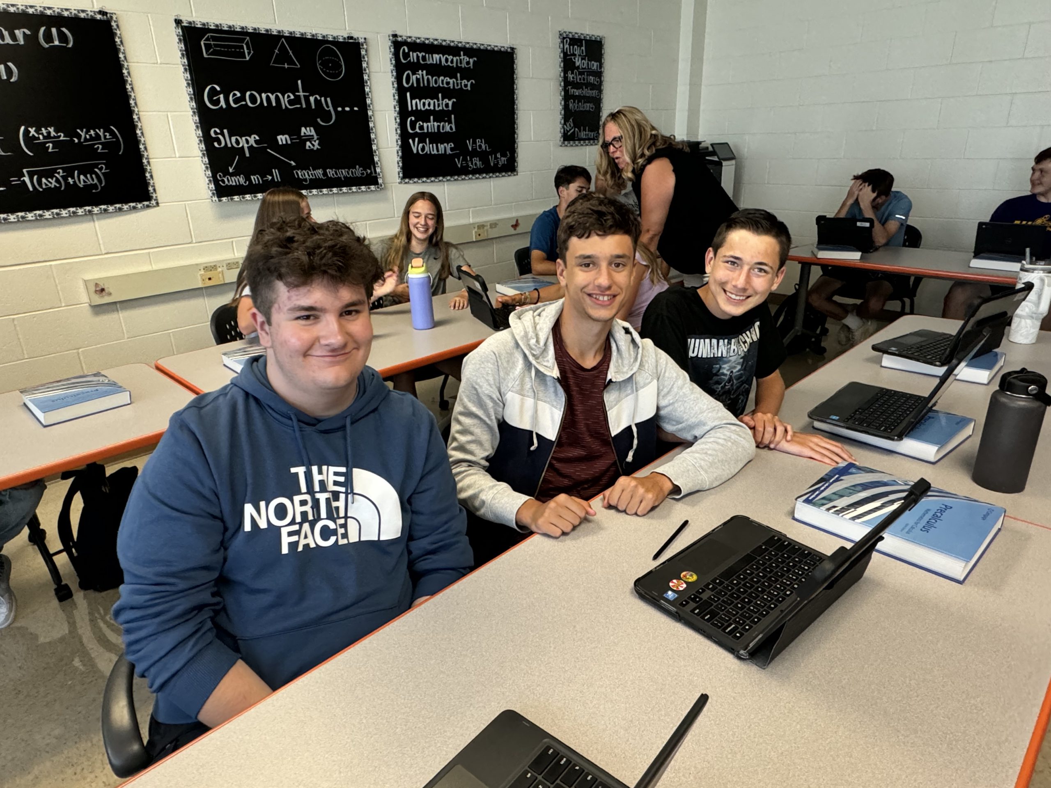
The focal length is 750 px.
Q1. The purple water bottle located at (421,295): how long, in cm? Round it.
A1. 22 cm

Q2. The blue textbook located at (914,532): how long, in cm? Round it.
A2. 28 cm

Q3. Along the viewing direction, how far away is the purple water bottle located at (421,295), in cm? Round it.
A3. 225 cm

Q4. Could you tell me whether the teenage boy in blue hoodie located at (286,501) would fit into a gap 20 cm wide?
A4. no

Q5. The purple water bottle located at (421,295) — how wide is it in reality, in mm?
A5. 64 mm

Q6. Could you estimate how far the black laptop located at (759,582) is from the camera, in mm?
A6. 978 mm

